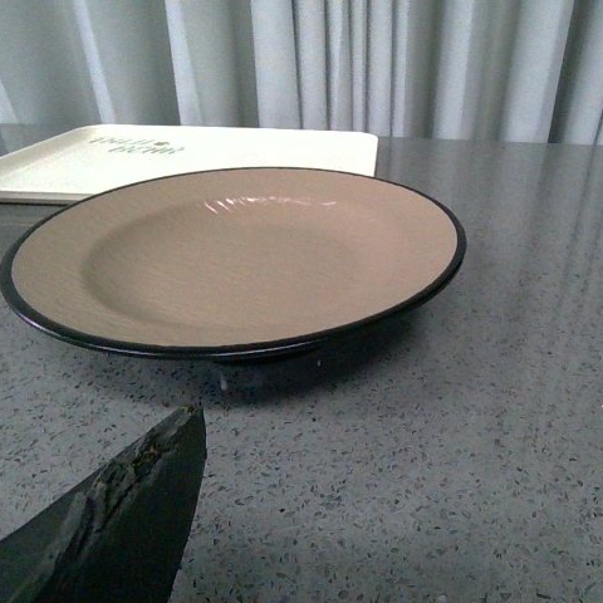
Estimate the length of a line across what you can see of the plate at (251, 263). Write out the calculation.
Actual size: about 19.9 cm
Edges: (1, 264), (459, 264)
Size in the image = 459 - 1 = 458 px
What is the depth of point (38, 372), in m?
0.229
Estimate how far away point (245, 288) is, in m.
0.264
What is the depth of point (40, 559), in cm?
6.0
